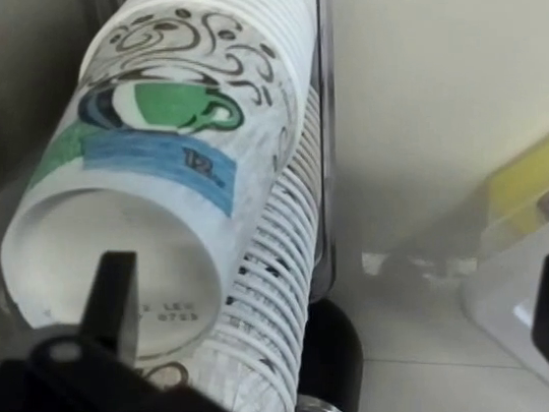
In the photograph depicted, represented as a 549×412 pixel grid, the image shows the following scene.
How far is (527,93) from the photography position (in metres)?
0.467

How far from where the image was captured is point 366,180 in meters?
0.518

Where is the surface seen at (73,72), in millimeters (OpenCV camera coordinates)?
(-98, -65, 355)

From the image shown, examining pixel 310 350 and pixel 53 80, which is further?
pixel 310 350

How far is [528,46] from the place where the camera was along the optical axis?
1.475ft

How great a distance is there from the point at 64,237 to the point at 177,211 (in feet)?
0.113

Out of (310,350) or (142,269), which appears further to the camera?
(310,350)

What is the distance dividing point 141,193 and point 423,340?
0.458m

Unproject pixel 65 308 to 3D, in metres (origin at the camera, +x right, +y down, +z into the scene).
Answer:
(-0.061, 0.030, 0.213)

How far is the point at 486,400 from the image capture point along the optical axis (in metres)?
0.639

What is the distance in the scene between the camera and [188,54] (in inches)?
9.34

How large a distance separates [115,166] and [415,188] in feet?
1.160

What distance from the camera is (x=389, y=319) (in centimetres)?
59.4

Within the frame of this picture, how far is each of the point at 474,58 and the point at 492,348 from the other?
0.829 feet

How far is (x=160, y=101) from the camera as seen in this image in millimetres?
214

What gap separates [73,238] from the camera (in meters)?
0.196

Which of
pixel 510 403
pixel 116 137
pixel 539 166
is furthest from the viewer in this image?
pixel 510 403

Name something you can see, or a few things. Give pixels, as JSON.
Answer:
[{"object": "clear holder", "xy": [325, 79]}]
